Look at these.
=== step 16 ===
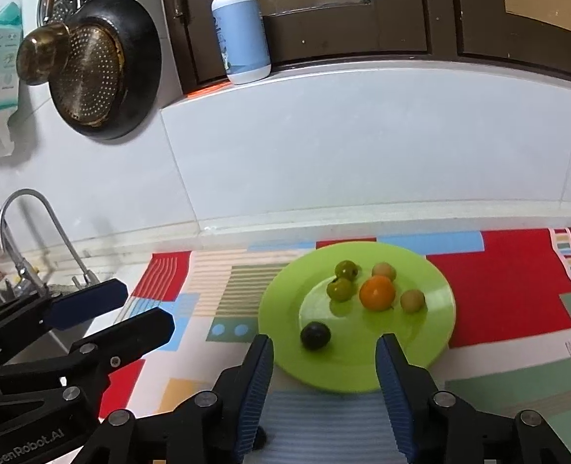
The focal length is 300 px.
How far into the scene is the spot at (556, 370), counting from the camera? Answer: 188 mm
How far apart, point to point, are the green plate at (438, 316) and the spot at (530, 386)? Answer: 128 mm
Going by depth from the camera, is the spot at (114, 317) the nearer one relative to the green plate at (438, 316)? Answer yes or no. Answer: no
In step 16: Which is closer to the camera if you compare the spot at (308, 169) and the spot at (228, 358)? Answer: the spot at (228, 358)
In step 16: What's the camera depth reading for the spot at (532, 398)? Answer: 179 mm
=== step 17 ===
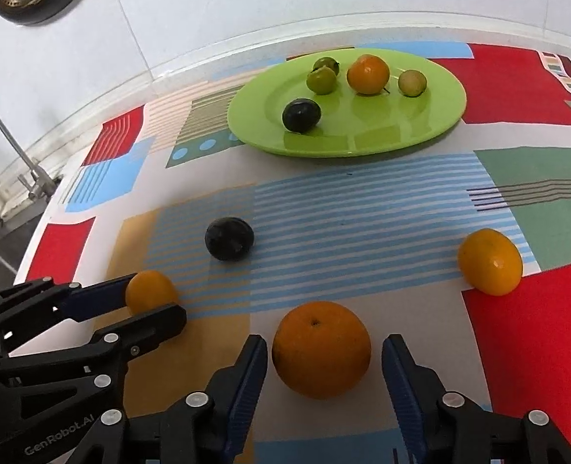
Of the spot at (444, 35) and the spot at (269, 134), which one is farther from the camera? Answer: the spot at (444, 35)
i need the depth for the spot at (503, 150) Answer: 187 mm
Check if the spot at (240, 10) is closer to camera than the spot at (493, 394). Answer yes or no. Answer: no
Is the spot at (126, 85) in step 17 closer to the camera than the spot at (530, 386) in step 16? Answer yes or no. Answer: no
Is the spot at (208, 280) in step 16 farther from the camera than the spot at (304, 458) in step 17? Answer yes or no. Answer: yes
